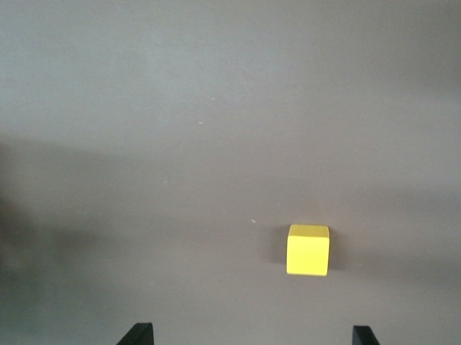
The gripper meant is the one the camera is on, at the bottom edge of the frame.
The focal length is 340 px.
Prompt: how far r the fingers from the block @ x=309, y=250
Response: About 245 mm straight-line.

